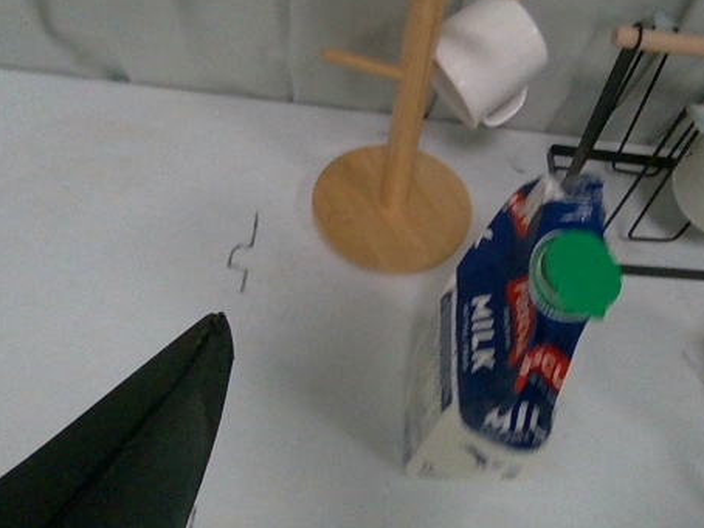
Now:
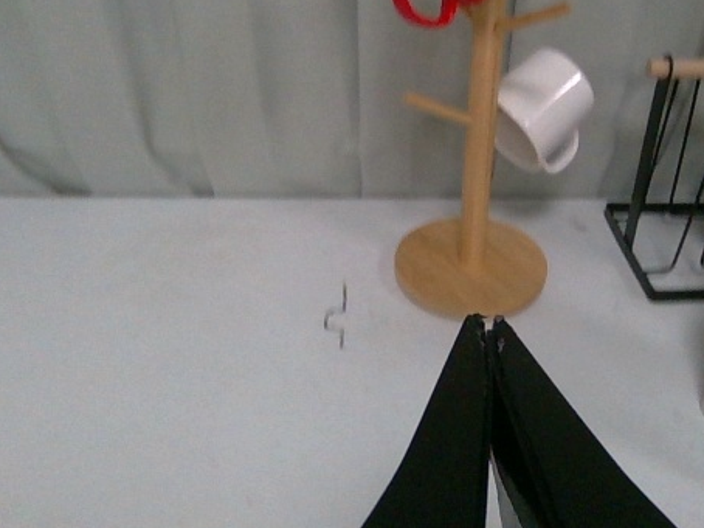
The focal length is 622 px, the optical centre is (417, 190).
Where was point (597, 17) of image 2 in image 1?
out of view
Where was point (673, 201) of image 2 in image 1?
[623, 151]
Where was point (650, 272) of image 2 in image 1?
hidden
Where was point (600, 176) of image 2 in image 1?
[552, 114]
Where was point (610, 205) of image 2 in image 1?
[554, 148]
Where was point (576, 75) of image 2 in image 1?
[530, 33]
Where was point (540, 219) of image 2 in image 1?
[479, 154]
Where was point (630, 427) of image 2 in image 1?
hidden
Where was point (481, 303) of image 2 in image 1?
[392, 259]
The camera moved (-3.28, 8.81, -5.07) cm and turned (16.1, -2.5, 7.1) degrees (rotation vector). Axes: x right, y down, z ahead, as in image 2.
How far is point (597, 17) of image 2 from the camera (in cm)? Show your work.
Match in image 1: out of view, so can't triangulate
Depth ~ 49.5 cm
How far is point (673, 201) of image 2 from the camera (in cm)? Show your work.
Match in image 1: (623, 151)
Lens distortion: small
Without the rotation = (623, 151) rotated by (-16.1, 2.5, -7.1) degrees = (662, 300)
Parallax in y = 300 - 201 = 99 px
Pixels from centre = 300 - 190 = 110 px
Depth = (focal length * move down - pixels from centre * move ahead) / parallax = (622 * 8.81 - 110 * (-5.07)) / 99 = (5479.82 - (-557.7)) / 99 = 6037.52 / 99 = 61.0 cm
